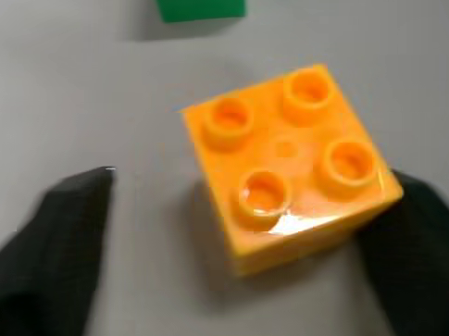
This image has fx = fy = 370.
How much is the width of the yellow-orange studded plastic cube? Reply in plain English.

Measured across, the yellow-orange studded plastic cube comes to 3.6 centimeters.

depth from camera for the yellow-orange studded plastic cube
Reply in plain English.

Along the camera's viewing axis, the yellow-orange studded plastic cube is 7.8 centimeters out.

